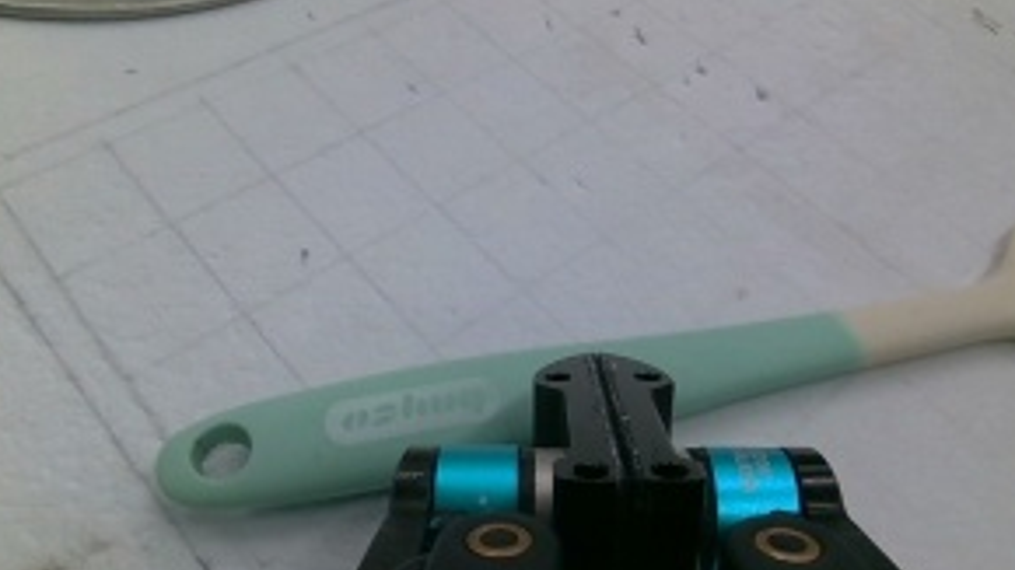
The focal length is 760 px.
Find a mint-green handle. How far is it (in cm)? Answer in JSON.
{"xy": [327, 435], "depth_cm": 10.6}
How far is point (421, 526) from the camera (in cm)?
7.8
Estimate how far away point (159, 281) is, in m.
0.122
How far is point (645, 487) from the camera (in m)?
0.074
